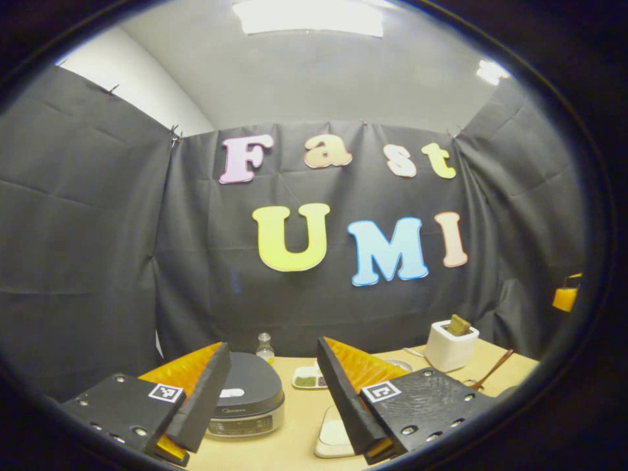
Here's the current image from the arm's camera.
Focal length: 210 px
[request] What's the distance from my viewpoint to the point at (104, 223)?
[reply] Its depth is about 53.9 centimeters.
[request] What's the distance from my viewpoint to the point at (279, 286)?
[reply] Its depth is about 84.8 centimeters.
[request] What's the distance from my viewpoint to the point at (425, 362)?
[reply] Its depth is about 60.6 centimeters.
